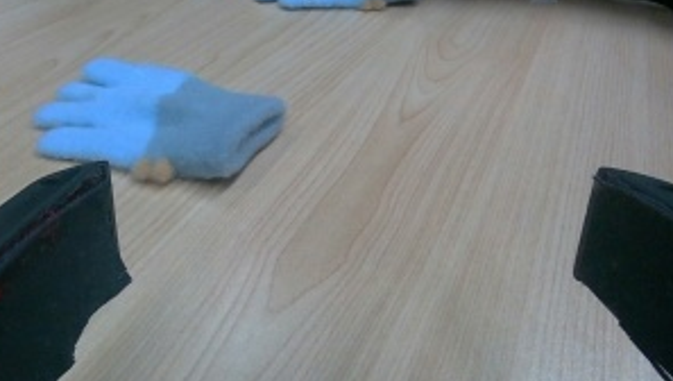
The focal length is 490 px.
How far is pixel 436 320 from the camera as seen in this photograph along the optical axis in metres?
0.162

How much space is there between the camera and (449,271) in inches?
7.01

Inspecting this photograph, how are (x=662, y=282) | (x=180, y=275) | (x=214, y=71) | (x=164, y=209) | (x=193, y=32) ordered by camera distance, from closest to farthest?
(x=662, y=282)
(x=180, y=275)
(x=164, y=209)
(x=214, y=71)
(x=193, y=32)

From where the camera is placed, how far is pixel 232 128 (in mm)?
212

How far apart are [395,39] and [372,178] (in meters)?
0.147

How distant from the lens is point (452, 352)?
15.4 cm

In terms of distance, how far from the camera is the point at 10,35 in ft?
1.074

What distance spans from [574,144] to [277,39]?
191 millimetres

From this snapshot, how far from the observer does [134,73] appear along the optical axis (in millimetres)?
256

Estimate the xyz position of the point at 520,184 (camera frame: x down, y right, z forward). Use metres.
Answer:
(-0.003, 0.078, 0.215)

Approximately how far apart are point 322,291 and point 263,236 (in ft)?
0.111

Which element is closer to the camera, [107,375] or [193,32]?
[107,375]

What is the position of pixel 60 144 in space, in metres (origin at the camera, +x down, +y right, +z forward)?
(-0.022, -0.130, 0.221)

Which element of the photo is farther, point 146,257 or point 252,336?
point 146,257

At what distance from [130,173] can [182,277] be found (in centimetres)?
6.9

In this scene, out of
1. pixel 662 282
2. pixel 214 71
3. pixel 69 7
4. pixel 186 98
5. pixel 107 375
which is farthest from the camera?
pixel 69 7

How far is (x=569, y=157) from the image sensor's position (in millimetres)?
231

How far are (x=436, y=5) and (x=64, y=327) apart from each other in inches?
14.25

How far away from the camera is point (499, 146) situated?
0.775 ft

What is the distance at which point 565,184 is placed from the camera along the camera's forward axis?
0.216 meters

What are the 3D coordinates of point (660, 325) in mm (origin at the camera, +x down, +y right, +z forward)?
(21, 50, 80)

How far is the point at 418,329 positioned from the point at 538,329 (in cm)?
3.8

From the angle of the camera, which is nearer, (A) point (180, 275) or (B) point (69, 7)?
(A) point (180, 275)
